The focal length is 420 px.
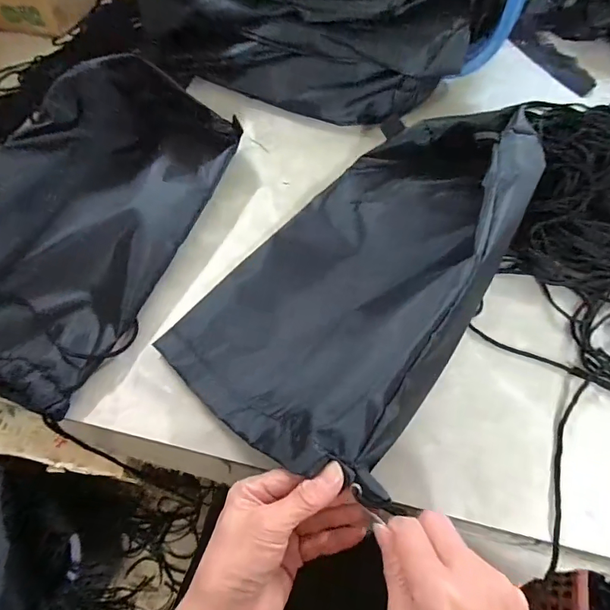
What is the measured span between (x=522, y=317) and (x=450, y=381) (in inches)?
4.05

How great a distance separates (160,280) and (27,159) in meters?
0.24

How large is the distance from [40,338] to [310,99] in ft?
1.51

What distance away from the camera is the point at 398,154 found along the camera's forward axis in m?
0.50

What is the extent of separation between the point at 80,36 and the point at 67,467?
2.328ft

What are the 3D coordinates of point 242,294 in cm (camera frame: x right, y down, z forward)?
(-6.5, -1.1, 43.8)

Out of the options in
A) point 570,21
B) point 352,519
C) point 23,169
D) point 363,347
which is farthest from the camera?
point 570,21

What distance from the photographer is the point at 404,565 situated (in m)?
0.24

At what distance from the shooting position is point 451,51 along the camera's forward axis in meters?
0.53

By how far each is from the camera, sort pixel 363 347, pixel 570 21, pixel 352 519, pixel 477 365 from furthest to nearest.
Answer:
pixel 570 21
pixel 477 365
pixel 363 347
pixel 352 519

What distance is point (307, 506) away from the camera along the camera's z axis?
259mm

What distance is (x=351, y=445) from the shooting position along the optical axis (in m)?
0.28

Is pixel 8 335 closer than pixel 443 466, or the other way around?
pixel 443 466

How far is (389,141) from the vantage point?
0.50m

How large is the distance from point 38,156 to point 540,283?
583mm

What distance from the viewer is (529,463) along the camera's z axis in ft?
1.14

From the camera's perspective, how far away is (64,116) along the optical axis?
0.50 m

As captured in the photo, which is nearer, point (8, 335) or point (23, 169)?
point (8, 335)

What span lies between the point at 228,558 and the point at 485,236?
0.29m

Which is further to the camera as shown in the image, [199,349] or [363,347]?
[199,349]

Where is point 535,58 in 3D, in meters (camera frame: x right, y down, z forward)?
(0.349, -0.373, 0.635)

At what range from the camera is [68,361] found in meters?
0.39

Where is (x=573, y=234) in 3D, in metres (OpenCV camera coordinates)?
(0.283, -0.074, 0.442)
